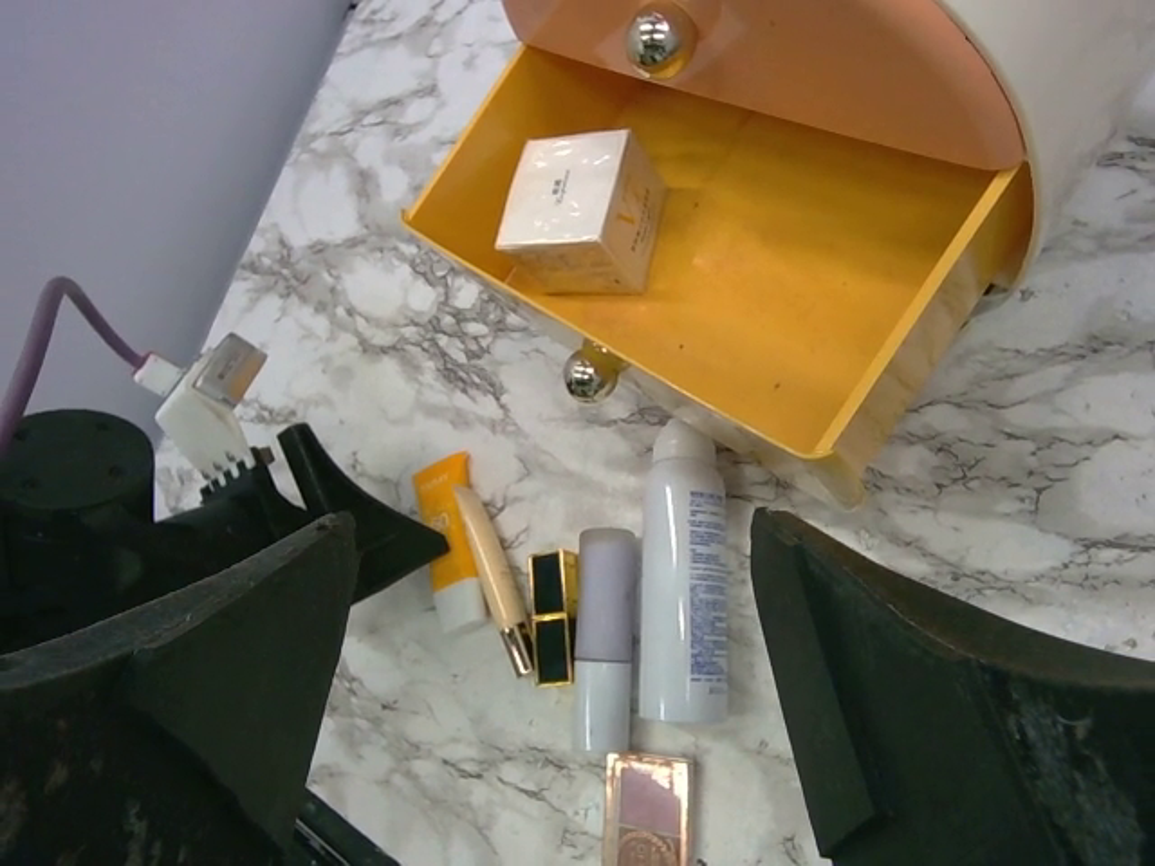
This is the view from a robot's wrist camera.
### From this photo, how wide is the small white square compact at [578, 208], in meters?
around 0.071 metres

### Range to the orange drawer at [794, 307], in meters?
around 0.299 metres

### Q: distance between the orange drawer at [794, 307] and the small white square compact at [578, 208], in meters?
around 0.102 metres

